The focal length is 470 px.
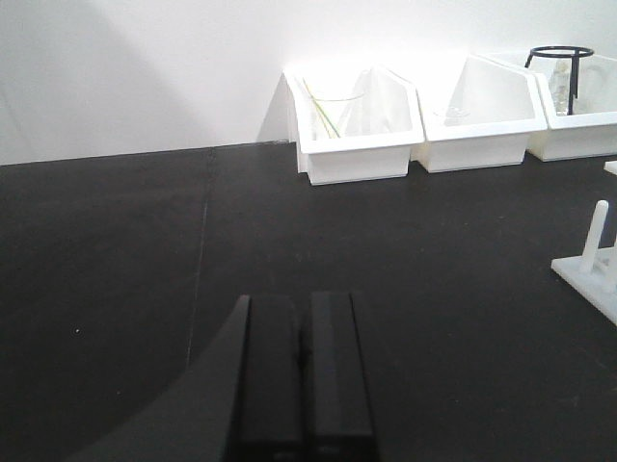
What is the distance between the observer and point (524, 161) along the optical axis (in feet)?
2.16

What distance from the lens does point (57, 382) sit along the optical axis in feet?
1.13

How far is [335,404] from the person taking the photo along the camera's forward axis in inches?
3.01

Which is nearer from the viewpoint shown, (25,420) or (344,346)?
(344,346)

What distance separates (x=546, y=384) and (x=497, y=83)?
1.621 feet

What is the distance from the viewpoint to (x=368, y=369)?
0.08 meters

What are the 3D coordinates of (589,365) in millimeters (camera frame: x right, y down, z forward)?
(200, 107, 329)

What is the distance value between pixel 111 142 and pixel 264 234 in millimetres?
407

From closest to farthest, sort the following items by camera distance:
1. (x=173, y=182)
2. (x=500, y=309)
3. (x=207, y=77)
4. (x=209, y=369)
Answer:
(x=209, y=369)
(x=500, y=309)
(x=173, y=182)
(x=207, y=77)

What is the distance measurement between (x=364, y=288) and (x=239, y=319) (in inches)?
13.05

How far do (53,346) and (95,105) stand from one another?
19.21 inches

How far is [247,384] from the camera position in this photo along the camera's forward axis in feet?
0.27

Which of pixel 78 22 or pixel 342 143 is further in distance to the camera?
pixel 78 22

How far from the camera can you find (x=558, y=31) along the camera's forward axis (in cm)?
79.3

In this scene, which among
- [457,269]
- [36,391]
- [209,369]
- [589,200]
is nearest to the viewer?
[209,369]

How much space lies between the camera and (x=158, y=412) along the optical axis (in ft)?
0.23

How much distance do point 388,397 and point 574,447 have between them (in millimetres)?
266

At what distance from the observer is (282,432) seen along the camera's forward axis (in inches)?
2.90

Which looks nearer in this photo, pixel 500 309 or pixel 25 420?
pixel 25 420

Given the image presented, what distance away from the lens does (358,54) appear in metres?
0.77

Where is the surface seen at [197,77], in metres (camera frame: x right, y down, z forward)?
(-0.161, -0.213, 0.760)

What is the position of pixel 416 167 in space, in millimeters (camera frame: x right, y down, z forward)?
(166, -59, 661)

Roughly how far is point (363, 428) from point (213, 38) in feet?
2.44
